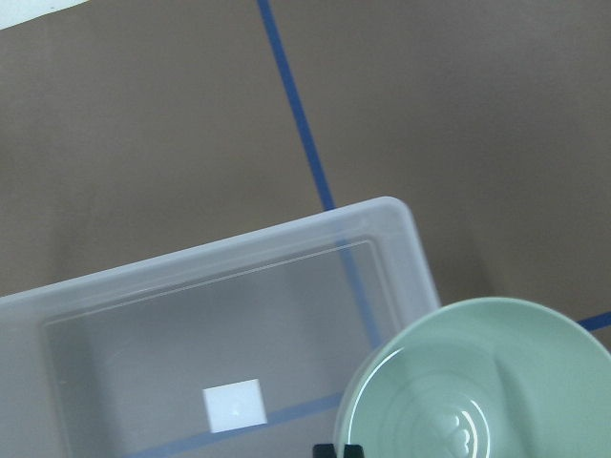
In camera coordinates, pixel x=115, y=115 has a depth of three hundred seventy-nine millimetres.
Seen from the camera, of pixel x=583, y=375 and pixel x=325, y=30 the further one is pixel x=325, y=30.
In camera coordinates, pixel x=484, y=185 has a depth of three hundred thirty-three millimetres.
From the lens, pixel x=113, y=106 is about three hundred eighty millimetres away.
Pixel x=49, y=376 is at a depth of three hundred sixty-three millimetres.
From pixel x=49, y=376 to pixel x=583, y=375 it is three hundred seventy-eight millimetres.
